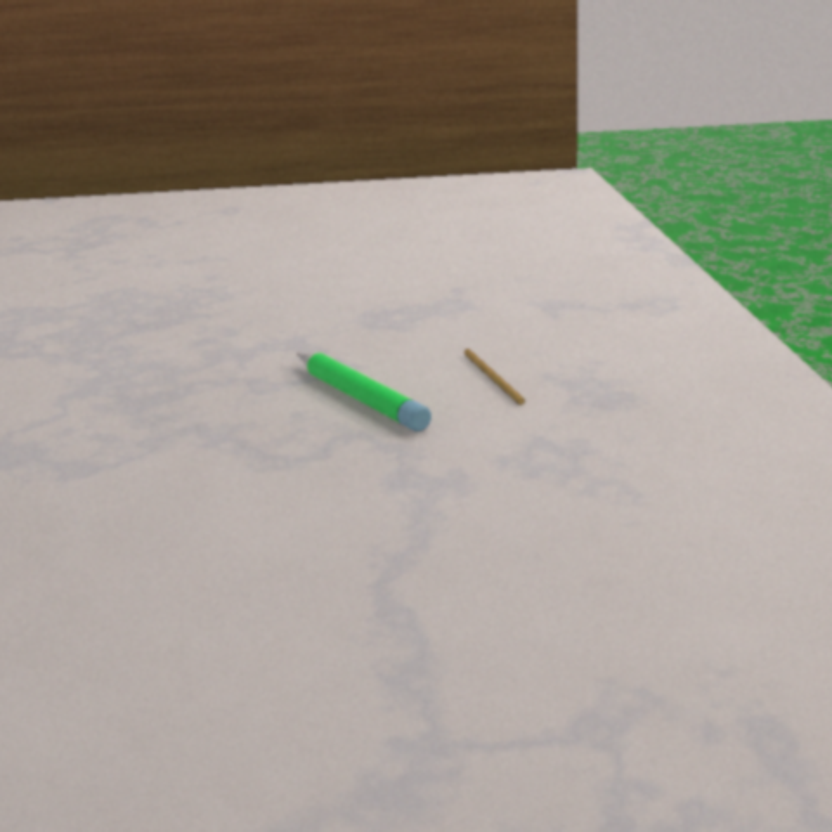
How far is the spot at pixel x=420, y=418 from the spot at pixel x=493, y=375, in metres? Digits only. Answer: 0.055
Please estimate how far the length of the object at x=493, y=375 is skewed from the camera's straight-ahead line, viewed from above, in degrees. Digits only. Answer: 16
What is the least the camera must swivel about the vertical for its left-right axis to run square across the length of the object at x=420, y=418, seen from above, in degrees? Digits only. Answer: 33
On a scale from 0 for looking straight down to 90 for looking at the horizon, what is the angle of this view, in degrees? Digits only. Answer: 67
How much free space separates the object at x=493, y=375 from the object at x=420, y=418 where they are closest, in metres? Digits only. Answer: 0.037
